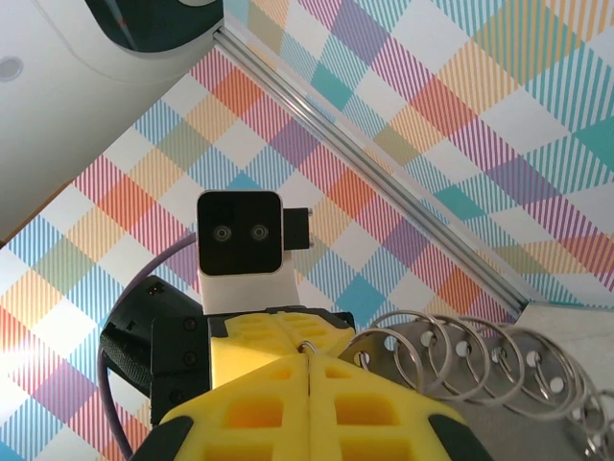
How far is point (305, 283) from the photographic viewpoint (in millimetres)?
831

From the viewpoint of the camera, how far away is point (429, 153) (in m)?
0.702

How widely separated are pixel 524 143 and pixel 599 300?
1.243 feet

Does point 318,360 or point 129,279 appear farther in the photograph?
point 129,279

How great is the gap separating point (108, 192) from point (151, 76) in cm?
167.9

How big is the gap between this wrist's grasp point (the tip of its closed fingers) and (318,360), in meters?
0.010

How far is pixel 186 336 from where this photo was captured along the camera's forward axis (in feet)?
0.555

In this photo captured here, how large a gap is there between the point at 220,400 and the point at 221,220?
0.399 feet

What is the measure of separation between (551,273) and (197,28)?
224.4 centimetres

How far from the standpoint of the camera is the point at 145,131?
813 mm

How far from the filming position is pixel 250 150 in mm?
848

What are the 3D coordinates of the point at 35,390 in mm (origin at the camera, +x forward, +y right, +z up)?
(718, -513, -305)

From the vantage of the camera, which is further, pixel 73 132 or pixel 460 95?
pixel 73 132

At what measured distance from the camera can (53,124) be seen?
6.053 feet

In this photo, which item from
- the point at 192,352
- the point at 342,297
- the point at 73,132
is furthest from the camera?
the point at 73,132

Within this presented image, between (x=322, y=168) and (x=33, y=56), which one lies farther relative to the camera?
(x=33, y=56)

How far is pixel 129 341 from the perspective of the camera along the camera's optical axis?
232mm

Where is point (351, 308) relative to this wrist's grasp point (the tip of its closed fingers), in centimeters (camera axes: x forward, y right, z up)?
(74.9, 10.8, -13.6)

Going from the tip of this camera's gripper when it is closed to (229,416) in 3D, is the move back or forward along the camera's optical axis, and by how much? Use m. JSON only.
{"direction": "back", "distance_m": 0.025}

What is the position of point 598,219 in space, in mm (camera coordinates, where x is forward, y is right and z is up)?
(546, 432, 18)

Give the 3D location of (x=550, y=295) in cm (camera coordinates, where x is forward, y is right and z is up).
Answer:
(80.0, 53.0, -13.6)

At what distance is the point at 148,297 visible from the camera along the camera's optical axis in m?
0.242

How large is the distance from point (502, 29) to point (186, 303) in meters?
0.451

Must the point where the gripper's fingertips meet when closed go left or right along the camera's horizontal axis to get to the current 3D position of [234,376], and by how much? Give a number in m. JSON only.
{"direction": "left", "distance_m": 0.022}

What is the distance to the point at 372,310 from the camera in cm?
84.9

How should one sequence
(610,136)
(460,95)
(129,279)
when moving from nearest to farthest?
(610,136) < (460,95) < (129,279)

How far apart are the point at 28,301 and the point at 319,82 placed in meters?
0.727
